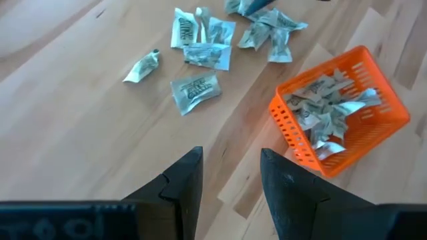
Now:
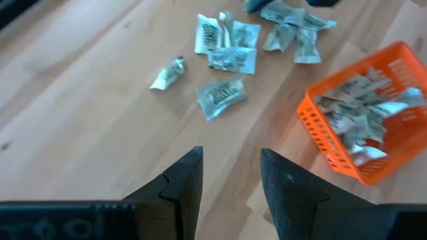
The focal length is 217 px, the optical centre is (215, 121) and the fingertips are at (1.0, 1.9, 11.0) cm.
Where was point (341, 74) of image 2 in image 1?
[310, 74]
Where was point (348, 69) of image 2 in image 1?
[316, 69]
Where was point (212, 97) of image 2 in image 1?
[187, 92]
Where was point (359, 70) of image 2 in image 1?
[326, 71]
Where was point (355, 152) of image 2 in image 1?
[319, 147]
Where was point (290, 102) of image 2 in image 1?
[262, 99]
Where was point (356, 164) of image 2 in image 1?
[320, 158]
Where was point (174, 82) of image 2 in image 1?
[148, 75]
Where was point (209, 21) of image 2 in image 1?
[186, 16]
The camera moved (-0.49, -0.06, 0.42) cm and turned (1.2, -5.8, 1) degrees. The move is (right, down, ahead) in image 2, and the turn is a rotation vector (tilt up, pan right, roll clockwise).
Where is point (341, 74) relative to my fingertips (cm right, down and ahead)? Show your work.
Match in image 1: (310, 74)
Lens distortion: small
Corrected for the turn = (310, 74) rotated by (-1.2, 5.8, -1) degrees = (336, 75)
Parallax in x = 336 - 341 = -5 px, too small to triangulate
Depth by eye ≈ 24.2 cm
Right of the camera ≈ 14.2 cm
Down from the camera ≈ -5.4 cm
Offset = (right, down, depth) - fingertips = (14.2, -5.4, 24.2) - (1.0, 1.9, 11.0) = (13.2, -7.3, 13.2) cm
Would closing now pinch that exact spot? no
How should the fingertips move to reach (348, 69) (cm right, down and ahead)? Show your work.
Match in image 1: (316, 69)
Lens distortion: small
Corrected for the turn = (316, 69) rotated by (-1.2, 5.8, -1) degrees = (343, 69)
Parallax in x = 343 - 348 = -5 px, too small to triangulate
Depth by eye ≈ 24.3 cm
Right of the camera ≈ 15.1 cm
Down from the camera ≈ -6.0 cm
Offset = (right, down, depth) - fingertips = (15.1, -6.0, 24.3) - (1.0, 1.9, 11.0) = (14.1, -7.9, 13.3) cm
Would closing now pinch that exact spot? no
